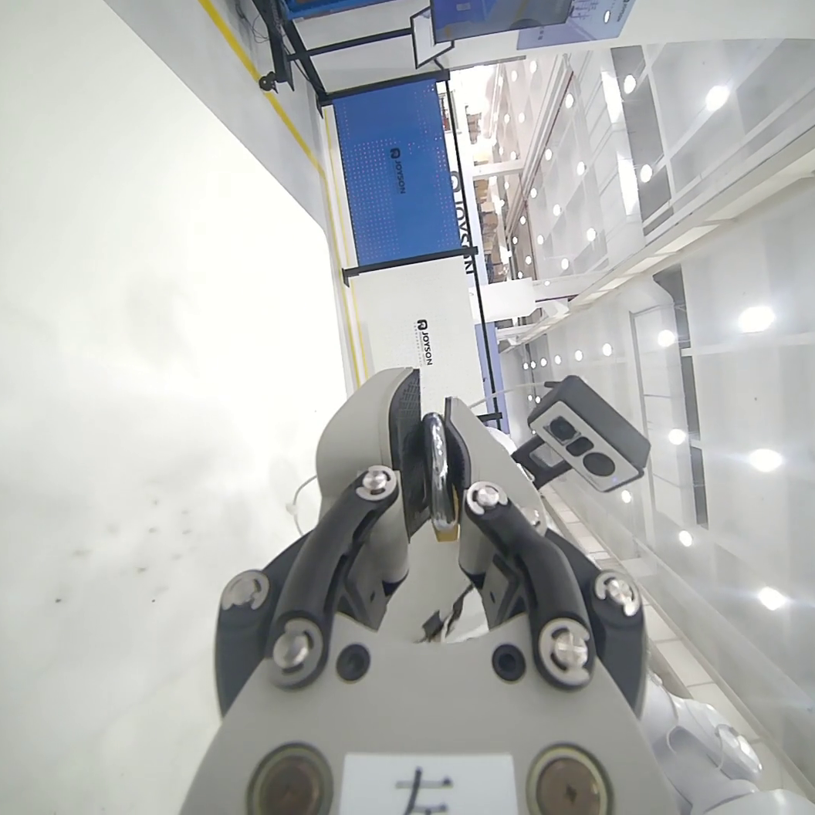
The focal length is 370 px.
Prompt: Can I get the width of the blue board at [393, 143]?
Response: 0.83 m

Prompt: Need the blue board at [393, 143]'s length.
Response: 1.29 m

